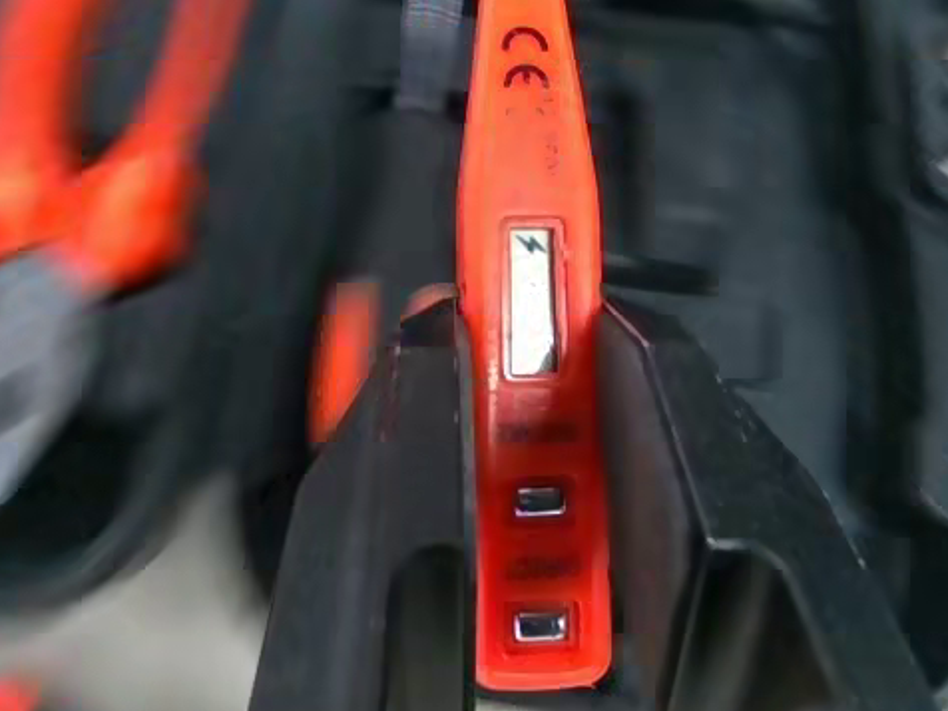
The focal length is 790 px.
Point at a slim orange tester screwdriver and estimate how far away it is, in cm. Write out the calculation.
Pixel: (524, 263)
Opposite edges: (458, 249), (599, 246)
Size in the image = √((599 − 458)² + (249 − 246)²) = 141 px
Physical size ≈ 1.7 cm
Depth = focal length × physical size / size in the image = 790 × 1.7 / 141 = 9.5 cm
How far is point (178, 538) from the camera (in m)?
0.15
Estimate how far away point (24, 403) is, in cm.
13.5
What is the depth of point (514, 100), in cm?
9.5
